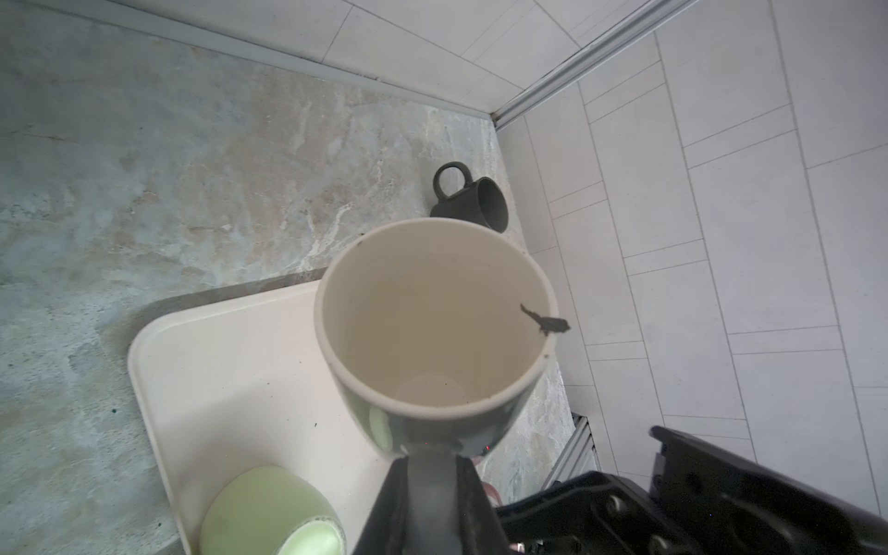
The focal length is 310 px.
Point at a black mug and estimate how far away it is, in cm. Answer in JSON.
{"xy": [476, 203], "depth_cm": 43.4}
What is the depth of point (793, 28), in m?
0.461
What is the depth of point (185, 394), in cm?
25.5
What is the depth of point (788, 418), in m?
0.557
